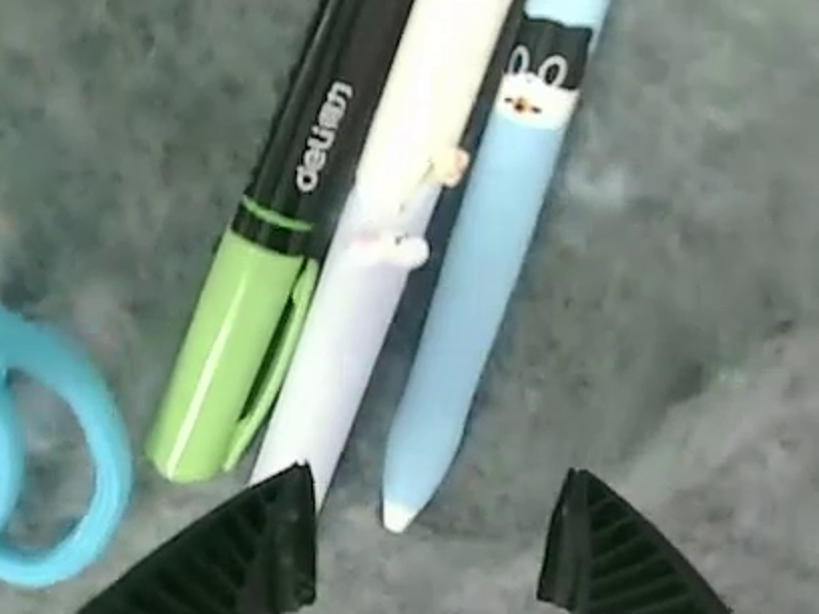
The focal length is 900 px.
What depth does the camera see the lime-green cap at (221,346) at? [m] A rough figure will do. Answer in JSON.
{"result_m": 0.13}
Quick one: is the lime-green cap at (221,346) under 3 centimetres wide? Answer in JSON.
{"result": true}
